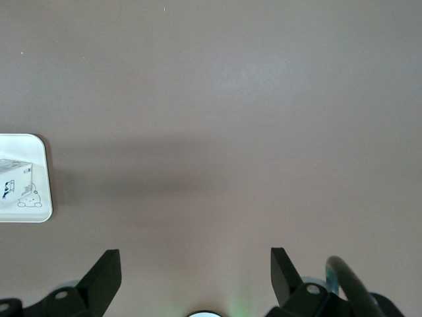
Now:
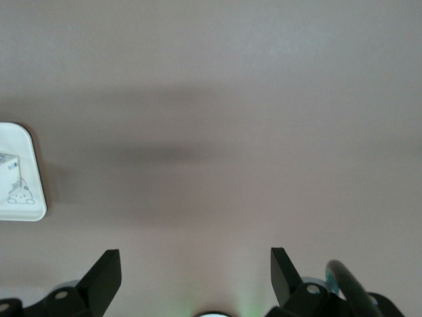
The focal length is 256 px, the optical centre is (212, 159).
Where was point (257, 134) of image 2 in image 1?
[236, 140]
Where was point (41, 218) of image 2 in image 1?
[46, 220]
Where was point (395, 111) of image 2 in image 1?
[347, 119]
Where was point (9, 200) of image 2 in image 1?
[19, 204]
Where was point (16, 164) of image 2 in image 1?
[29, 170]
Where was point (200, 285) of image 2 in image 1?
[191, 284]
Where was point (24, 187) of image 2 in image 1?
[33, 191]
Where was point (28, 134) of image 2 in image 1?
[43, 143]
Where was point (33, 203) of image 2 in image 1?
[40, 206]
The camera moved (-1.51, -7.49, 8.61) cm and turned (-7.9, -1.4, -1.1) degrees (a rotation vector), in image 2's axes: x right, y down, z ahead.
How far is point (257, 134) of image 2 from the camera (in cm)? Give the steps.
Same point in image 1: (236, 140)
Lens distortion: small
Corrected for the turn = (236, 140) rotated by (7.9, 1.4, 1.1) degrees = (244, 104)
Shift in y = 104 - 134 = -30 px
Pixels from centre = 104 - 159 = -55 px
Depth = (focal length * move down - pixels from centre * move ahead) / shift = (256 * (-7.49) - (-55) * 8.61) / (-30) = (-1917.44 - (-473.55)) / (-30) = -1443.89 / (-30) = 48.1 cm
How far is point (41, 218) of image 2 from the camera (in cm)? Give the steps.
Same point in image 1: (46, 220)
Lens distortion: small
Corrected for the turn = (46, 220) rotated by (7.9, 1.4, 1.1) degrees = (57, 180)
Shift in y = 180 - 218 = -38 px
Pixels from centre = 180 - 159 = 21 px
Depth = (focal length * move down - pixels from centre * move ahead) / shift = (256 * (-7.49) - 21 * 8.61) / (-38) = (-1917.44 - 180.81) / (-38) = -2098.25 / (-38) = 55.2 cm
